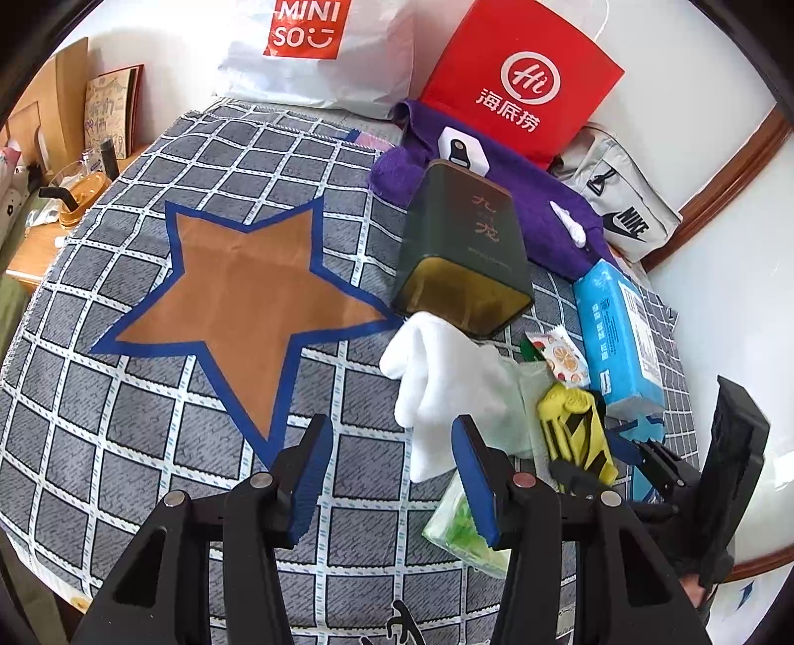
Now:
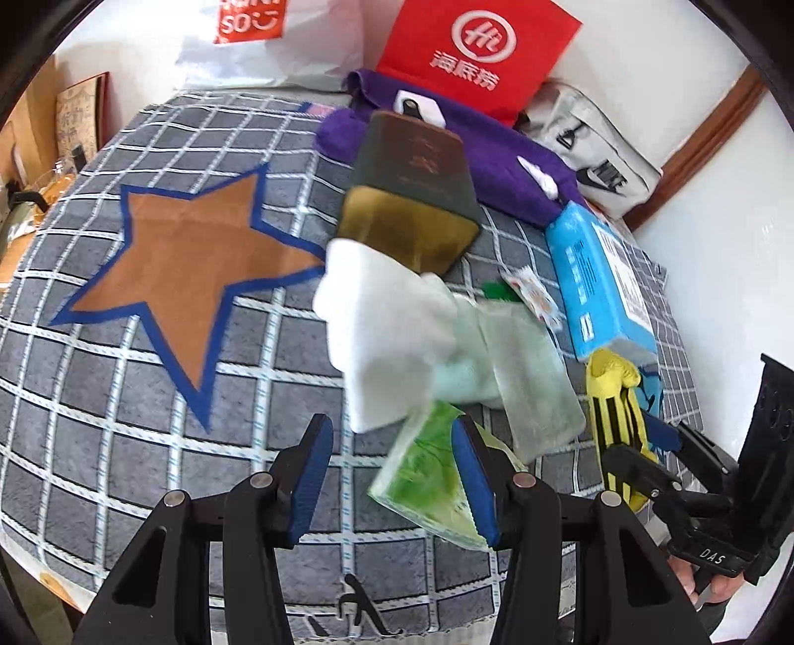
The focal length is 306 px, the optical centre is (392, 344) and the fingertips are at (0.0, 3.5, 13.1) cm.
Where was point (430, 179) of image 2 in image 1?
[493, 251]
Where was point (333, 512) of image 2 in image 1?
[389, 549]
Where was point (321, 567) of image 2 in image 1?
[375, 596]
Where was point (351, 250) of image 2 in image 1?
[425, 322]
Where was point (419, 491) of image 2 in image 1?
[468, 533]
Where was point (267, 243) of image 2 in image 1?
[328, 291]
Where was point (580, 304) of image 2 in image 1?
[601, 360]
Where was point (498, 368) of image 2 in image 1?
[533, 425]
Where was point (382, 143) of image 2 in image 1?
[446, 203]
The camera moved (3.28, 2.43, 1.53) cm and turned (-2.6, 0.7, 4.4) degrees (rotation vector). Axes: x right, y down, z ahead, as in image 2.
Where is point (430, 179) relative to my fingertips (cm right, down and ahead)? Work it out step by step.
Match in image 1: (493, 251)
Lens distortion: too large to triangulate
Depth ≈ 15.5 cm
Right of the camera ≈ 2.2 cm
Down from the camera ≈ -9.4 cm
Offset = (right, down, depth) - fingertips = (2.2, -9.4, 15.5) - (0.0, 3.5, 13.1) = (2.2, -12.9, 2.4) cm
Would closing now pinch that exact spot? no
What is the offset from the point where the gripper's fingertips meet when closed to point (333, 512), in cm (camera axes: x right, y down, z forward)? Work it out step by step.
Match in image 1: (389, 549)
Lens distortion: too large to triangulate
Depth ≈ 12.7 cm
Right of the camera ≈ -2.8 cm
Down from the camera ≈ 7.9 cm
Offset = (right, down, depth) - fingertips = (-2.8, 7.9, 12.7) - (0.0, 3.5, 13.1) = (-2.8, 4.4, -0.4) cm
Would closing now pinch that exact spot? no
